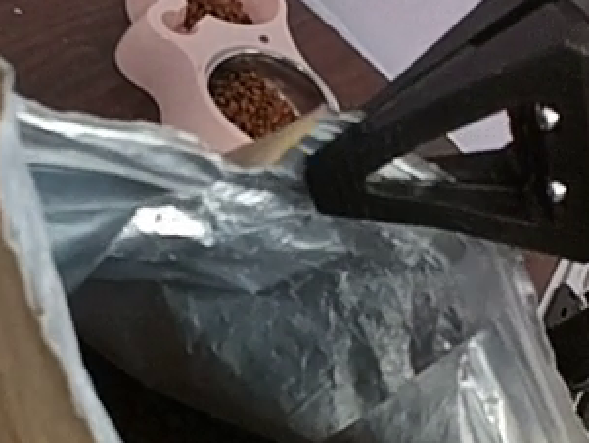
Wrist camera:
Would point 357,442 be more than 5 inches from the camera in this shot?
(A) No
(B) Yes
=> (B) Yes
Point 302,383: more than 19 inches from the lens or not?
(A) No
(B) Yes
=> (A) No
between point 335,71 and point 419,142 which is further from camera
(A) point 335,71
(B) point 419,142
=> (A) point 335,71
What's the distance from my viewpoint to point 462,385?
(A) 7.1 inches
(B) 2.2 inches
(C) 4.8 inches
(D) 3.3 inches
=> (A) 7.1 inches
